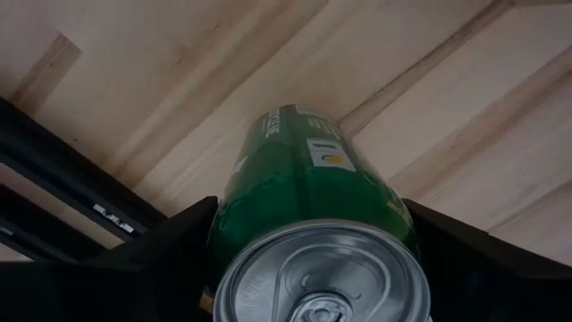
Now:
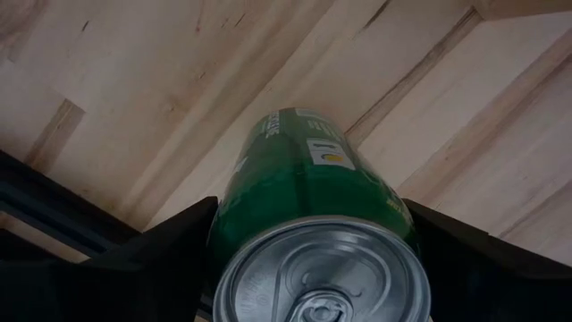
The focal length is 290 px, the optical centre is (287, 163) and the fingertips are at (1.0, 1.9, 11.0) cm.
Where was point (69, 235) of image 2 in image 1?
[55, 184]
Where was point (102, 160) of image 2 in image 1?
[96, 108]
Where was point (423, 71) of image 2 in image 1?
[444, 53]
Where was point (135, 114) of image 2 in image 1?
[137, 62]
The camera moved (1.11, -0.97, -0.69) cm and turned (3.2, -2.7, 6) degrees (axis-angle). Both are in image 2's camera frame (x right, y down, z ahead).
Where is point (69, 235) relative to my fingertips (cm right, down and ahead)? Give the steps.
Match in image 1: (55, 184)
Lens distortion: small
Without the rotation = (55, 184) rotated by (-3.2, 2.7, -6) degrees = (79, 222)
Shift in y = 222 - 235 = -13 px
Pixels from centre = 222 - 163 = 59 px
Depth = (focal length * move down - pixels from centre * move ahead) / shift = (290 * (-0.97) - 59 * (-0.69)) / (-13) = (-281.3 - (-40.71)) / (-13) = -240.59 / (-13) = 18.5 cm
Right of the camera ~ -14.1 cm
Down from the camera ~ 4.6 cm
From the fingertips = (right, down, depth) - fingertips = (-14.1, 4.6, 18.5) - (1.0, 1.9, 11.0) = (-15.1, 2.7, 7.5) cm
If I closed now, would that point be between the fingertips? no
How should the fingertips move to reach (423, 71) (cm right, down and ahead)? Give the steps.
Match in image 1: (444, 53)
Lens distortion: small
Without the rotation = (444, 53) rotated by (-3.2, 2.7, -6) degrees = (447, 52)
Shift in x = 447 - 423 = 24 px
Pixels from centre = 447 - 287 = 160 px
Depth = (focal length * move right - pixels from centre * move ahead) / shift = (290 * 1.11 - 160 * (-0.69)) / 24 = (321.9 - (-110.4)) / 24 = 432.3 / 24 = 18.0 cm
Right of the camera = (x - centre x) * depth / focal length = (423 - 287) * 18.0 / 290 = 8.4 cm
Down from the camera = (y - centre y) * depth / focal length = (71 - 163) * 18.0 / 290 = -5.7 cm
From the fingertips = (right, down, depth) - fingertips = (8.4, -5.7, 18.0) - (1.0, 1.9, 11.0) = (7.4, -7.6, 7.0) cm
If I closed now, would that point be between the fingertips? no
